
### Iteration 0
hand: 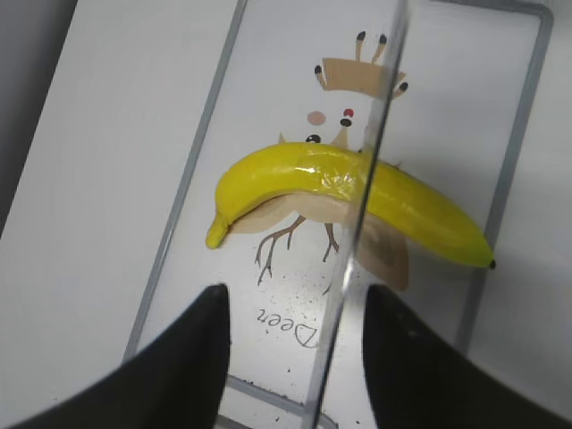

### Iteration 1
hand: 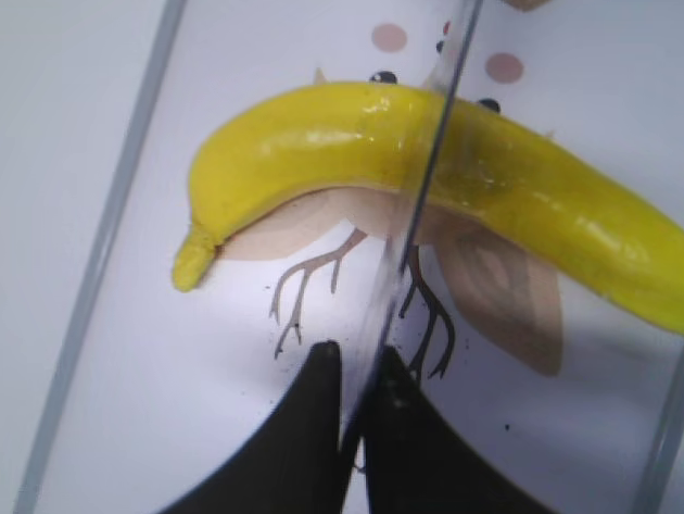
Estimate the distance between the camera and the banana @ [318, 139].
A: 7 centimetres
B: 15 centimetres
B

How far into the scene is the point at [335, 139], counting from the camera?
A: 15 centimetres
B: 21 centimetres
A

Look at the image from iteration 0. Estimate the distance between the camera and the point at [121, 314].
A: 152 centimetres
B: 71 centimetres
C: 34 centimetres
C

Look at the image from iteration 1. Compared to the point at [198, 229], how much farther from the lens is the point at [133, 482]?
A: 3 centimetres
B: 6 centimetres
A

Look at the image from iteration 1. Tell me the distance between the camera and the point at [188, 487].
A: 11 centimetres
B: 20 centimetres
B

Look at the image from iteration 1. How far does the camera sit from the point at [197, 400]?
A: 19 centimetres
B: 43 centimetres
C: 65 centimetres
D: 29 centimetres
A

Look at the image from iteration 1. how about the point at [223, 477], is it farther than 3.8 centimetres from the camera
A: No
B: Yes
B

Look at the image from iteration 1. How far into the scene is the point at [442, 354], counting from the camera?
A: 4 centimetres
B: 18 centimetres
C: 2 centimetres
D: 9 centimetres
B

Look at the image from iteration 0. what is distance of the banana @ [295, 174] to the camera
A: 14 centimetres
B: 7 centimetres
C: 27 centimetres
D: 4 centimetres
C

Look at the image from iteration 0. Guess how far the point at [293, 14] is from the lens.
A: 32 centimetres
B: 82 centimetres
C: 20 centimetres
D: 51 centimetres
A

